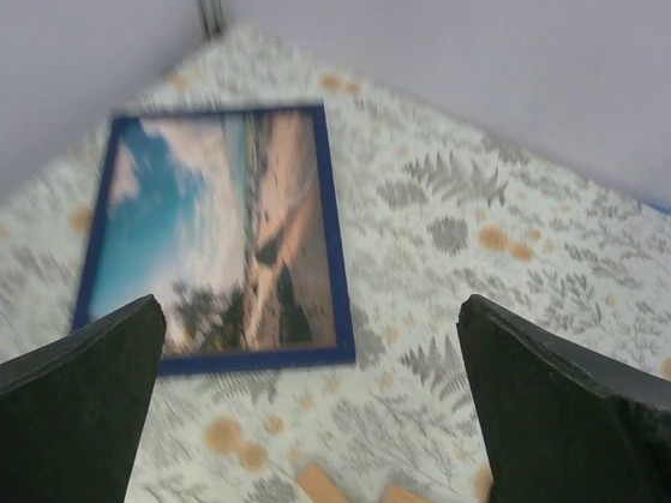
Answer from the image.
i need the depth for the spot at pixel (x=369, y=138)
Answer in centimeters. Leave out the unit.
80.8
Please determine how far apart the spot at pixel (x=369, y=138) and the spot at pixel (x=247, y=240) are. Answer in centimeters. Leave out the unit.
26.1
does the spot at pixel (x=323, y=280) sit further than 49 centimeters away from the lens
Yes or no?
yes
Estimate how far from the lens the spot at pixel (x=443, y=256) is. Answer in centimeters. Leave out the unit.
69.4
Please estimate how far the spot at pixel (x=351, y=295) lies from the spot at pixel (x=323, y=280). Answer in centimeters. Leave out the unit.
4.0
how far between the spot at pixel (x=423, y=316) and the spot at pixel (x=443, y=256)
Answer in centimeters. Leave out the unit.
9.5
